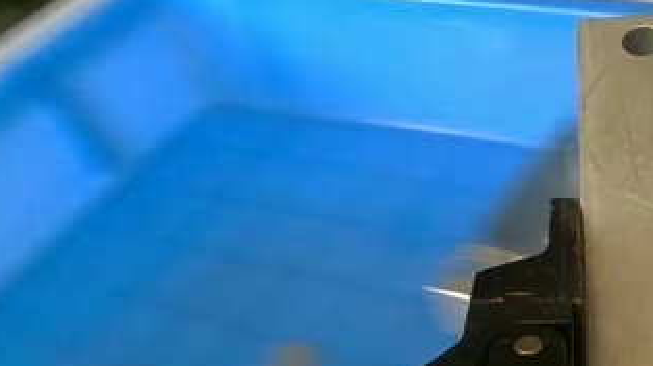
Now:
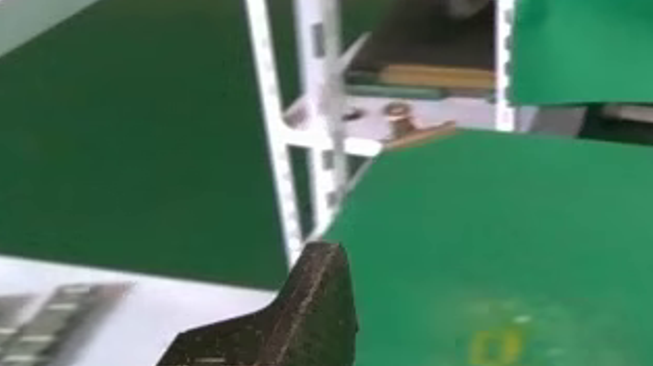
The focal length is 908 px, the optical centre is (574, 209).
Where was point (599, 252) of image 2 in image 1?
out of view
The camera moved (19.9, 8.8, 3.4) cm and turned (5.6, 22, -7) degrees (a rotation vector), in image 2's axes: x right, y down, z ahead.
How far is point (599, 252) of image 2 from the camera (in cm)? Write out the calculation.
Same point in image 1: out of view, so can't triangulate
Depth ≈ 65.9 cm
